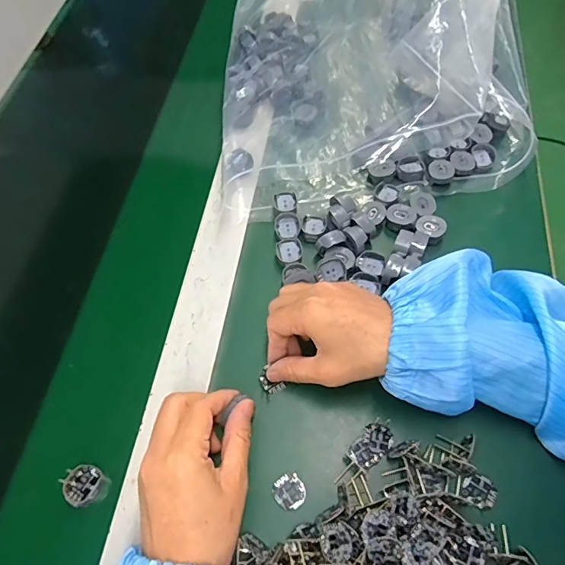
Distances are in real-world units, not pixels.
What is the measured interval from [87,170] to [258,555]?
75.4cm

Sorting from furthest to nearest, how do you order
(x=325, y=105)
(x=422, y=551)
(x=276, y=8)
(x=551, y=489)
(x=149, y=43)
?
(x=149, y=43) > (x=276, y=8) > (x=325, y=105) > (x=551, y=489) > (x=422, y=551)

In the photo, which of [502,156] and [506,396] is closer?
[506,396]

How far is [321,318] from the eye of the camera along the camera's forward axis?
12.94 inches

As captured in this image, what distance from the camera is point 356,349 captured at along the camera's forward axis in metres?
0.322

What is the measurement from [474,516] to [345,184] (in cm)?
32.4

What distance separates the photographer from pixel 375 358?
0.319 meters

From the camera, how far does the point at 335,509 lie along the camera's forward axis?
1.064ft

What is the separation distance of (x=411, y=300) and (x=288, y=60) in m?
0.401

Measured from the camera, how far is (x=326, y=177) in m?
0.486

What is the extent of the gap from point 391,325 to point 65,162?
0.728 metres

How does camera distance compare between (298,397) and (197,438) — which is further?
(298,397)

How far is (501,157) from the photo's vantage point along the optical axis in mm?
489

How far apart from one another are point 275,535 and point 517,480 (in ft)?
0.607

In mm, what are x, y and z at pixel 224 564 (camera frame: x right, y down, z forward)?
(-36, 175, 281)

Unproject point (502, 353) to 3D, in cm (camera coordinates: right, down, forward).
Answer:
(15.3, 5.0, 31.7)

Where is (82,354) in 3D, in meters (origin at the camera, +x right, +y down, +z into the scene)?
(-0.186, 0.067, 0.423)

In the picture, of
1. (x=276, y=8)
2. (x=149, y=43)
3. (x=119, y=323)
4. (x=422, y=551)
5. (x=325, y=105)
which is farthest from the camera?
(x=149, y=43)

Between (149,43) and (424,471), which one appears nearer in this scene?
(424,471)

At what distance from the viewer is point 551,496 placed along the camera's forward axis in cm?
33.6

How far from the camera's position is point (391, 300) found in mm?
340

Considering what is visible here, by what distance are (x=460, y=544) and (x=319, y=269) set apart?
23.2 centimetres

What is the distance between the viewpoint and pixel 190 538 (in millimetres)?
277
